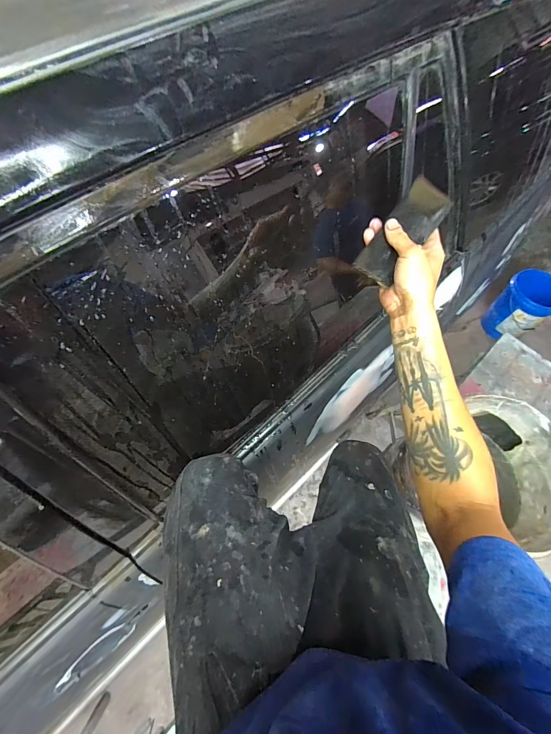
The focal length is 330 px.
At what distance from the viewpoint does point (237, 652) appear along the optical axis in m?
0.379

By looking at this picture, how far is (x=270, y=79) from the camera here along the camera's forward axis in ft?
1.094

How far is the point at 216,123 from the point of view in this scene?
0.317 metres

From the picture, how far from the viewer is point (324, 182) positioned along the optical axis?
439 mm

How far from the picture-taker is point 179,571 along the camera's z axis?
16.96 inches

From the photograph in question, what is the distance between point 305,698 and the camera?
0.266 metres

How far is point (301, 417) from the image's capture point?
27.06 inches

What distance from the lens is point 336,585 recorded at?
491 mm

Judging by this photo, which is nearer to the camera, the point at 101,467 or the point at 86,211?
the point at 86,211

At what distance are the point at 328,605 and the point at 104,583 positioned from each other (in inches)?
14.62

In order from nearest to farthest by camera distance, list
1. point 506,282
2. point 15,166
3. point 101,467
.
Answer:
1. point 15,166
2. point 101,467
3. point 506,282

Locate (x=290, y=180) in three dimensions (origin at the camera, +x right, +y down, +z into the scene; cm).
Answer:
(1.8, -23.2, 40.6)

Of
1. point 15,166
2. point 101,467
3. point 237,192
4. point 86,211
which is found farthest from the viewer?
point 101,467

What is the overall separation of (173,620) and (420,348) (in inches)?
18.08

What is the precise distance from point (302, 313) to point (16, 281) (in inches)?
14.64

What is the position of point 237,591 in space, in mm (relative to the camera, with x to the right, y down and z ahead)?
(-46, 277, 403)

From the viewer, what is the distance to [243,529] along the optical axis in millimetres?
459

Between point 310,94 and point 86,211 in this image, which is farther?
point 310,94

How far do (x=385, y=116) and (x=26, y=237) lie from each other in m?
0.468

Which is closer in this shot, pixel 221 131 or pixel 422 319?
pixel 221 131

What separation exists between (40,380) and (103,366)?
58 millimetres

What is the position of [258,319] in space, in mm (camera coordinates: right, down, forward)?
(-25, -70, 475)

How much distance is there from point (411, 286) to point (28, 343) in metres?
0.404
